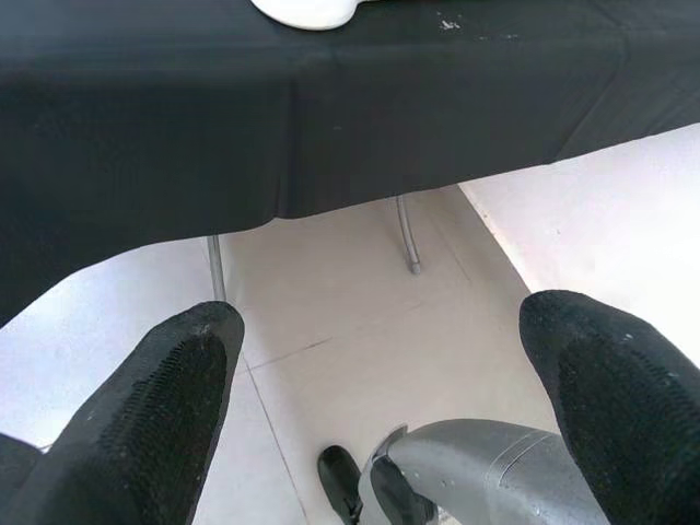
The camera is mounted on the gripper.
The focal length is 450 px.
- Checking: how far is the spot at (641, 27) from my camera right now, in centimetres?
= 34.5
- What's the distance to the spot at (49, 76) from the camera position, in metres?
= 0.181
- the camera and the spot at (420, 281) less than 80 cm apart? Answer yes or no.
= no
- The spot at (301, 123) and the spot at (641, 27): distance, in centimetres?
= 28.9
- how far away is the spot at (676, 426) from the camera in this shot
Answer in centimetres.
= 6.0
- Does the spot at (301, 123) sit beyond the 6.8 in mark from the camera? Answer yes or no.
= yes
